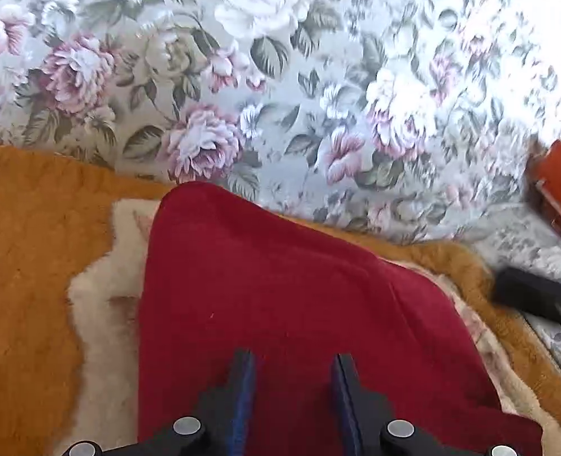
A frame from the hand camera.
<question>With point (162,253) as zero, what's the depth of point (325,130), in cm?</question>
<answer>21.6 centimetres.</answer>
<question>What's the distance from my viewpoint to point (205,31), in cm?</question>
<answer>31.7 centimetres.</answer>
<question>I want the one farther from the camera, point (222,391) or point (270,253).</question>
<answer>Point (270,253).</answer>
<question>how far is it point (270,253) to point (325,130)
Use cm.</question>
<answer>23.4 centimetres.</answer>
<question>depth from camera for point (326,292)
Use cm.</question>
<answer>18.0 centimetres.</answer>
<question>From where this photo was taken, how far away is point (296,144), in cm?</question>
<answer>37.4 centimetres.</answer>
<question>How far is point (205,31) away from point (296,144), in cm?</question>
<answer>16.1 centimetres.</answer>
